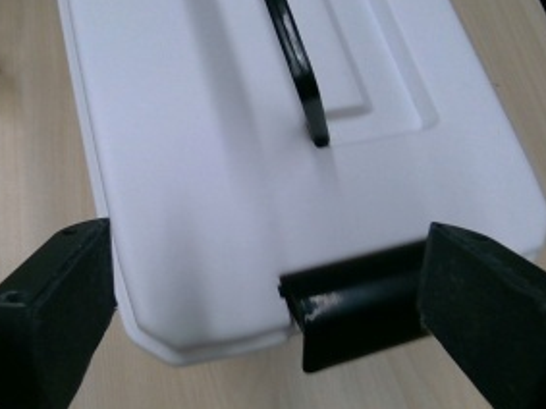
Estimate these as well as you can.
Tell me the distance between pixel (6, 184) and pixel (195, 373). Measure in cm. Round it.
18 centimetres
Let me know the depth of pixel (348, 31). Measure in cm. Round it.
20 centimetres
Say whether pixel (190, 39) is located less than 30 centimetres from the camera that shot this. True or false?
True
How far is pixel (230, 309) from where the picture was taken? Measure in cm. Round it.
14 centimetres
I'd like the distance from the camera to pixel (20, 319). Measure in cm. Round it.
6 centimetres
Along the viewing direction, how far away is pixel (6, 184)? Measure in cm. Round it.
27 centimetres
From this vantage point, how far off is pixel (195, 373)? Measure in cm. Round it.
27 centimetres
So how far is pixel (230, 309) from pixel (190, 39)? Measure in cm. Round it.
11 centimetres
